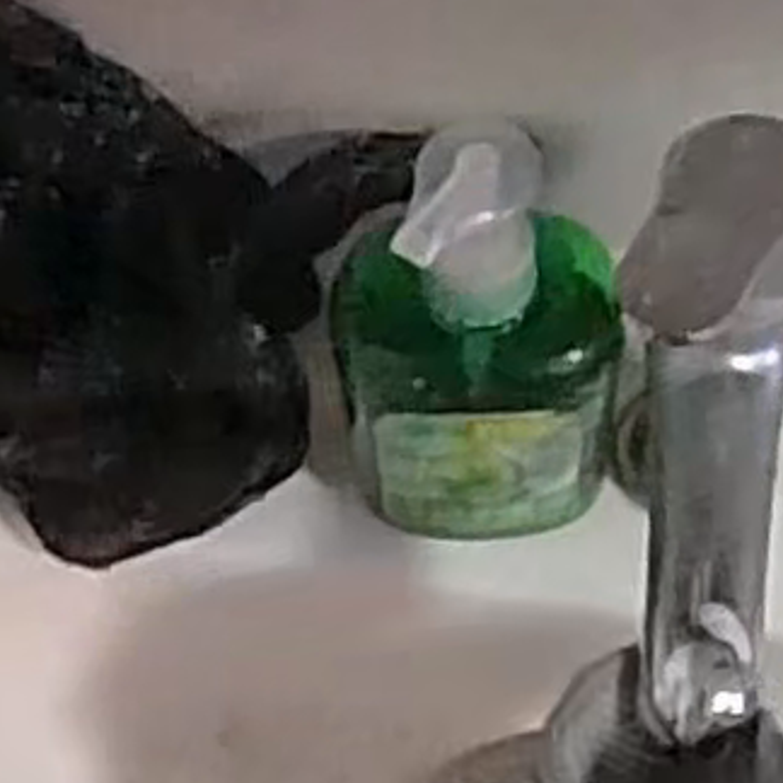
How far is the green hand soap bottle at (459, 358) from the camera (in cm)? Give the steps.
Opposite edges: (482, 123), (479, 541)
Actual size ~ 12.1 cm
Apparent size = sqrt((482 - 479)**2 + (541 - 123)**2) = 418 px
Focal length ~ 1730 px
Distance = focal length * actual size / apparent size = 1730 * 12.1 / 418 = 50.1 cm
